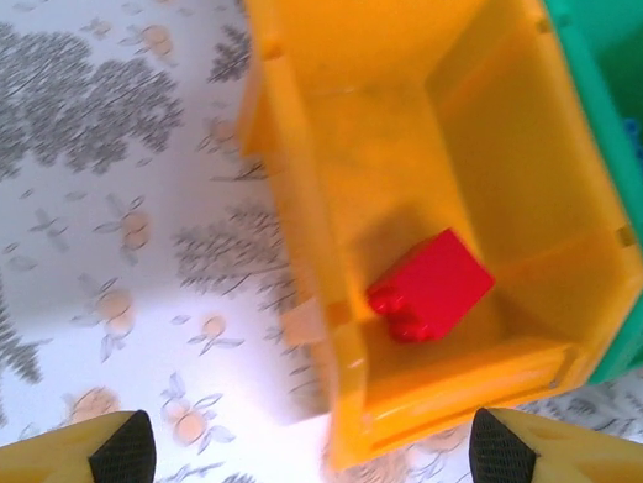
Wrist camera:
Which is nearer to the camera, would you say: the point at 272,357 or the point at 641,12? point at 272,357
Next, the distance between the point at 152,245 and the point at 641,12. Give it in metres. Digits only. 0.270
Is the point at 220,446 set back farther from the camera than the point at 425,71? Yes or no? No
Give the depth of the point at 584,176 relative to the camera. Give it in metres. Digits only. 0.182
